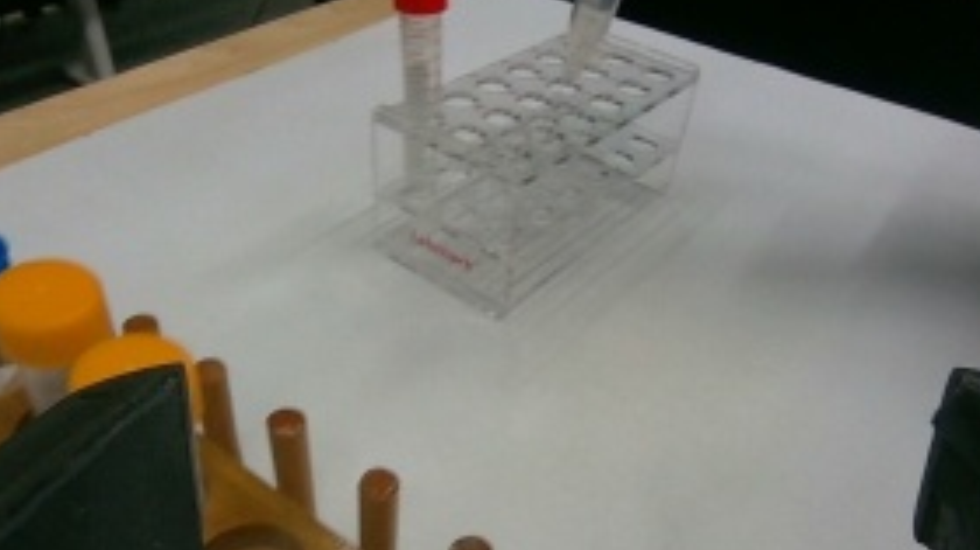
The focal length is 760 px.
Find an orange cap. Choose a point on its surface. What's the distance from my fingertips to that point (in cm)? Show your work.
Where the fingertips would meet: at (551, 419), depth ~ 11.4 cm
Orange cap: at (47, 310), depth ~ 14.3 cm
Forward = object depth - fingertip depth = 14.3 - 11.4 = 2.9 cm
Right of the fingertips ~ -9.3 cm
Down from the fingertips ~ -1.9 cm
Straight-line distance = sqrt(forward**2 + right**2 + down**2) = sqrt(2.9**2 + (-9.3)**2 + (-1.9)**2) = 9.9 cm
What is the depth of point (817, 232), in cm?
41.6
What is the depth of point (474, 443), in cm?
29.1
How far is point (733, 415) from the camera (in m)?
0.312
